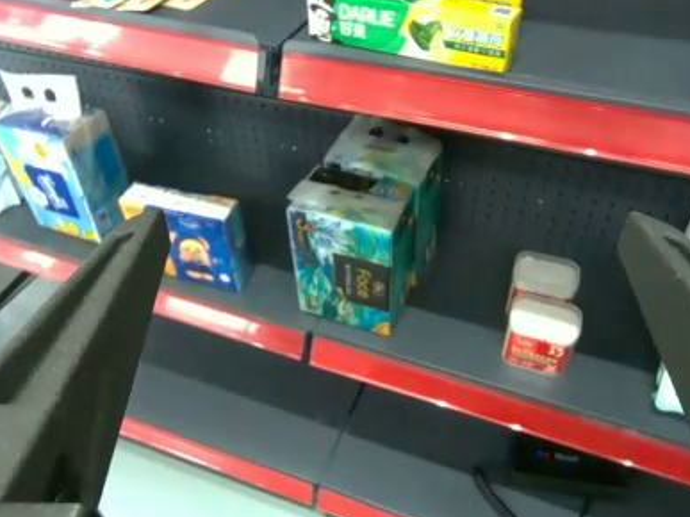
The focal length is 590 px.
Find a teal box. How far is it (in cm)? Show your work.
Location: (59, 150)
Endpoints: (46, 113), (90, 240)
Apparent size = sqrt((90 - 46)**2 + (240 - 113)**2) = 134 px
Actual size ~ 18.5 cm
Distance = focal length * actual size / apparent size = 590 * 18.5 / 134 = 81.5 cm
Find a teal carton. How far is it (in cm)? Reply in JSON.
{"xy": [384, 150], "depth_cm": 73.7}
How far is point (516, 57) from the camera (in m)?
0.488
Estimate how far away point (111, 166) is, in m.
0.840
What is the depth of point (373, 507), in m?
0.922
